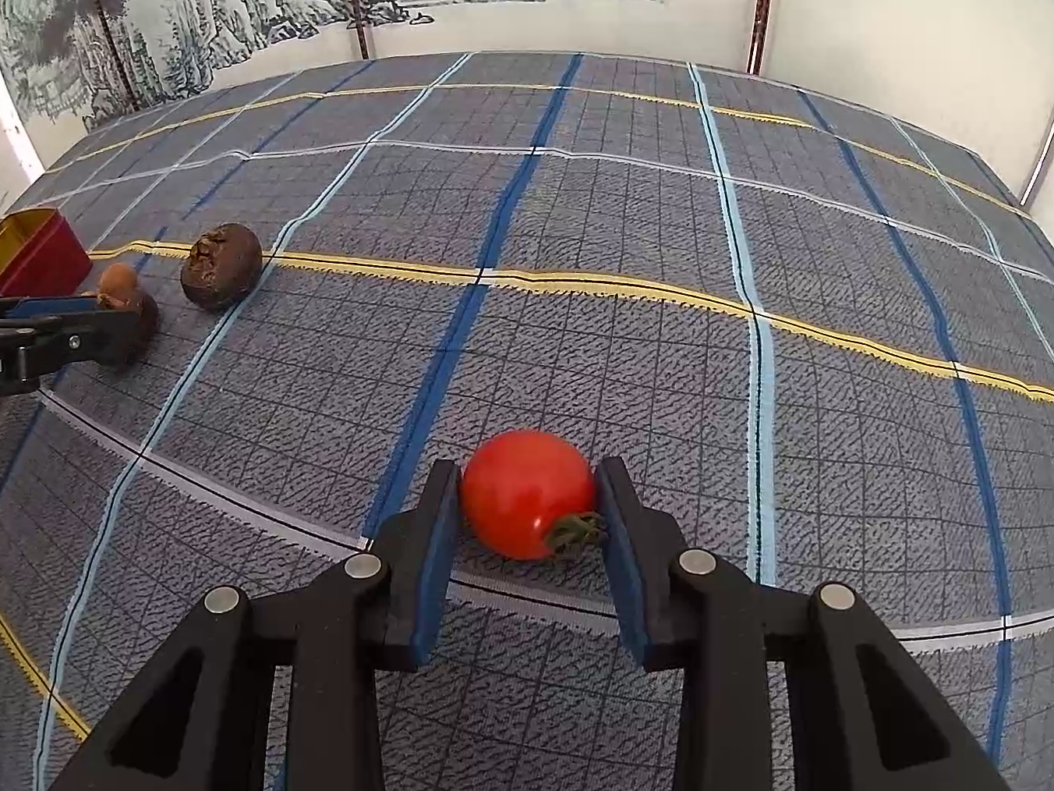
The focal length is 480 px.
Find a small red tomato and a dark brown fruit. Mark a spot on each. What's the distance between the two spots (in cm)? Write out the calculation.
Small red tomato: pixel (528, 491), depth ≈ 10.0 cm
Dark brown fruit: pixel (221, 270), depth ≈ 17.1 cm
Difference across the image ≈ 14.3 cm
Depth difference = 17.1 - 10.0 = 7.1 cm
Distance = √(difference across the image² + depth difference²) = √(14.3² + 7.1²) = 16.0 cm
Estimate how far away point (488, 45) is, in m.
0.50
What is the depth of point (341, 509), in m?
0.12
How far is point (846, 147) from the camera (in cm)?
26.7
